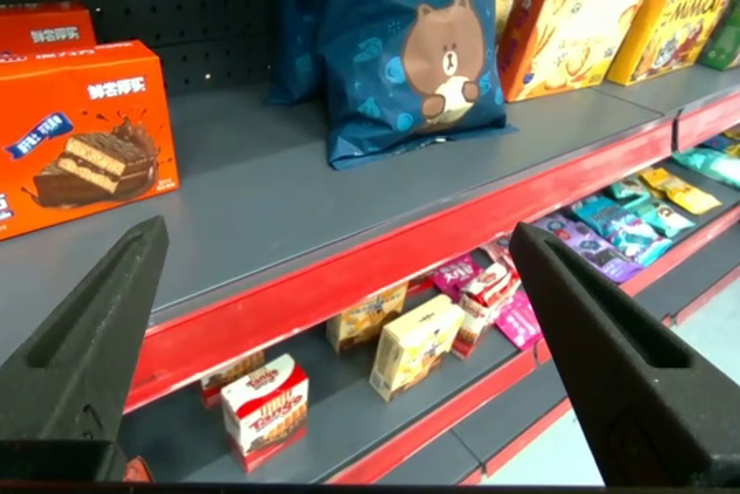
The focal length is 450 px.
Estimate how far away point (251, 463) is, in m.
0.586
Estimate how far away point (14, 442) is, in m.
0.061
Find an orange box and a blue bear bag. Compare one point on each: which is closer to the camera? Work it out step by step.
Orange box: pixel (25, 137), depth ~ 28.0 cm
Blue bear bag: pixel (404, 48), depth ~ 37.4 cm
Compare the depths: 28.0 < 37.4
Closer to the camera: orange box
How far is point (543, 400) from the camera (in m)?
1.098
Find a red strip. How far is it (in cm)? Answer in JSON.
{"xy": [389, 454], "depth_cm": 65.6}
